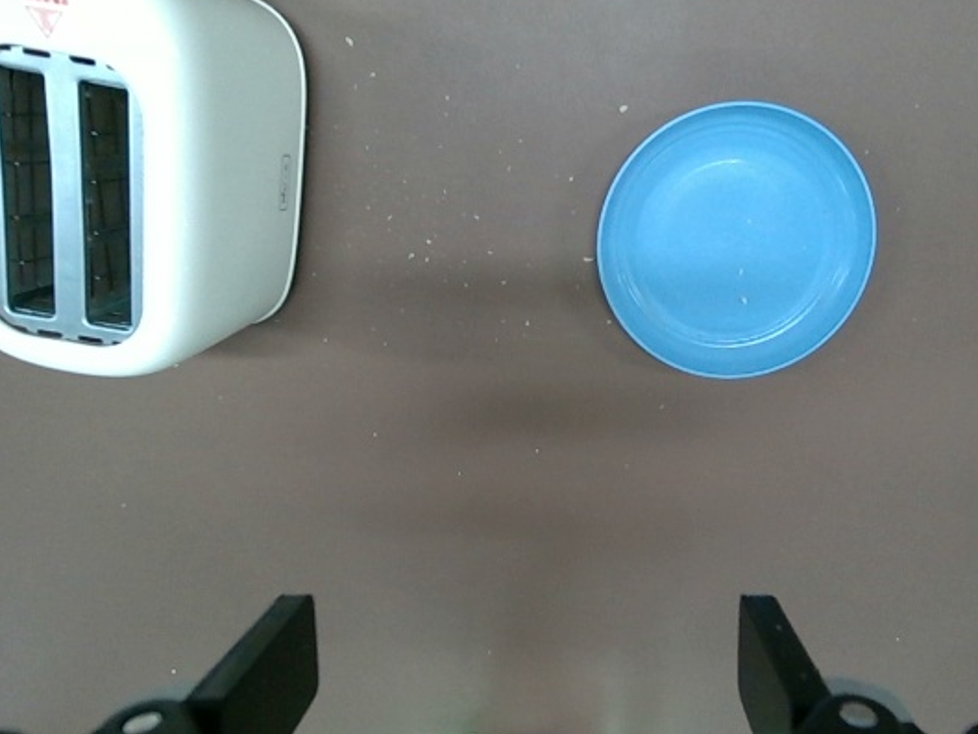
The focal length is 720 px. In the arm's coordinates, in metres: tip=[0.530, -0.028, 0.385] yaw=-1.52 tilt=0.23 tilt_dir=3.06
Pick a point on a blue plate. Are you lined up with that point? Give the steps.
Blue plate: at (736, 228)
Where the gripper would land: (575, 257)
Offset right in the picture ≈ 0.118 m
Offset up in the picture ≈ 0.020 m
Picture right, in the arm's axes = (cos(yaw), sin(yaw)) = (cos(-1.52), sin(-1.52)) = (0.051, -0.999)
Picture up, in the arm's axes = (-sin(yaw), cos(yaw)) = (0.999, 0.051)
Move = offset right × picture right + offset up × picture up = 0.118 × (0.051, -0.999) + 0.020 × (0.999, 0.051) = (0.026, -0.117) m
New position = tip + move = (0.530, -0.028) + (0.026, -0.117) = (0.556, -0.145) m
Distance to move = √(0.026² + (-0.117)²) = 0.120 m
Lined up (within 0.02 m)? 0.120 ≥ 0.02, so no
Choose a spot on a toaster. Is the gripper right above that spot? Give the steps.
Toaster: at (145, 85)
Where the gripper would land: (575, 257)
Offset right in the picture ≈ -0.207 m
Offset up in the picture ≈ 0.124 m
Picture right, in the arm's axes = (cos(yaw), sin(yaw)) = (cos(-1.52), sin(-1.52)) = (0.051, -0.999)
Picture up, in the arm's axes = (-sin(yaw), cos(yaw)) = (0.999, 0.051)
Move = offset right × picture right + offset up × picture up = -0.207 × (0.051, -0.999) + 0.124 × (0.999, 0.051) = (0.113, 0.213) m
New position = tip + move = (0.530, -0.028) + (0.113, 0.213) = (0.643, 0.185) m
Distance to move = √(0.113² + 0.213²) = 0.241 m
Lined up (within 0.02 m)? 0.241 ≥ 0.02, so no
